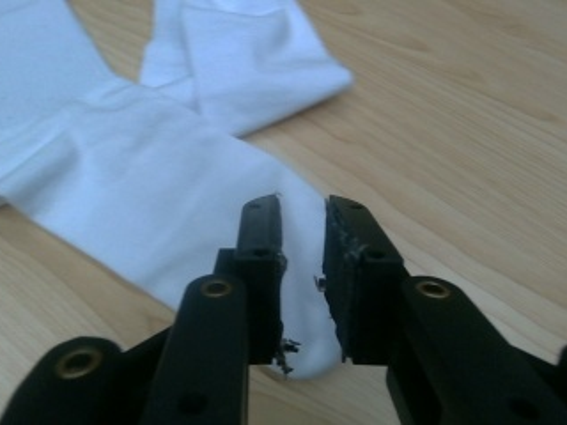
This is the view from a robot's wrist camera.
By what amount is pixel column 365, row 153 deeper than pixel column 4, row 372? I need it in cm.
7 cm.
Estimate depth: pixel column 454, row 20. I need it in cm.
26 cm.
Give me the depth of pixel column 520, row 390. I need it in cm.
5 cm.
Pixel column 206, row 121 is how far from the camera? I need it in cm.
18 cm.
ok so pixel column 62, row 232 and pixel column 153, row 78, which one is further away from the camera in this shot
Pixel column 153, row 78.
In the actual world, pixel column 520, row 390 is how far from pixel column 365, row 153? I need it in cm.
16 cm.
